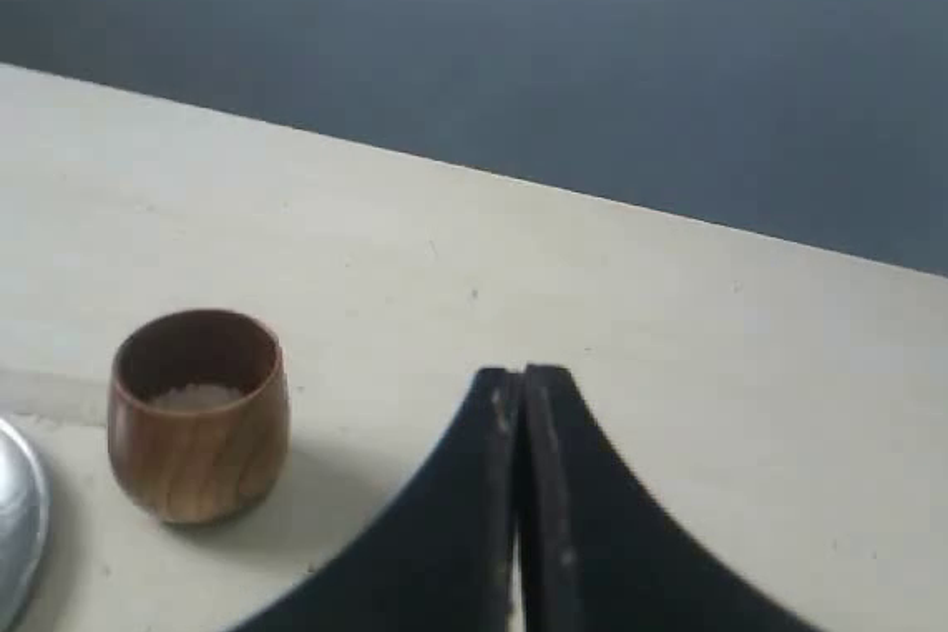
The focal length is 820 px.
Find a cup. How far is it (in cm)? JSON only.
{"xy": [196, 463], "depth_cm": 32.9}
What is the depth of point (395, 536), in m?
0.074
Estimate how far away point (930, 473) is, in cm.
48.4
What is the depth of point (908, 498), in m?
0.463
